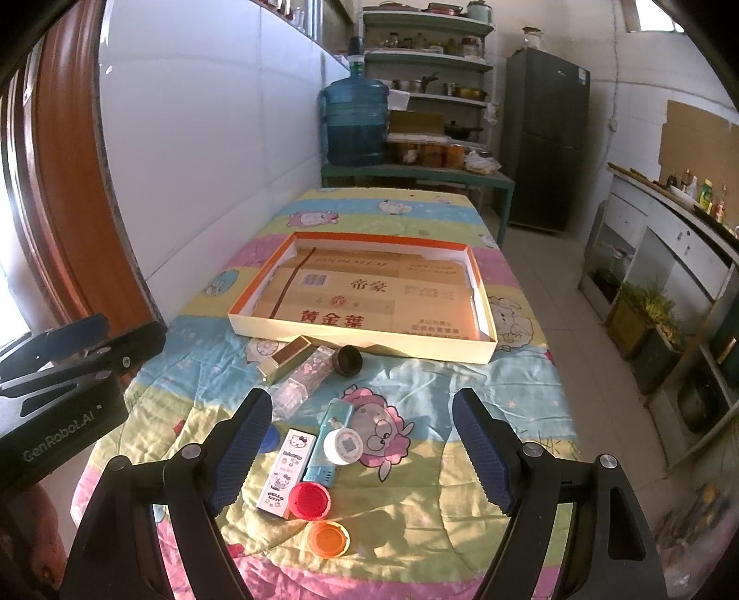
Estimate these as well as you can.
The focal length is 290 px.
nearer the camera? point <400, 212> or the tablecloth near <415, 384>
the tablecloth near <415, 384>
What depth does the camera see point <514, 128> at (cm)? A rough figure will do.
About 151 cm from the camera.
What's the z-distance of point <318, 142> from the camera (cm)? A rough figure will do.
95 cm.
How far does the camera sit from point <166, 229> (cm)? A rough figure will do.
Its depth is about 31 cm.
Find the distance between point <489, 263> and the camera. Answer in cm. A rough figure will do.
Roughly 45 cm from the viewpoint.
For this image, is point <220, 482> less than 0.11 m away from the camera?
Yes
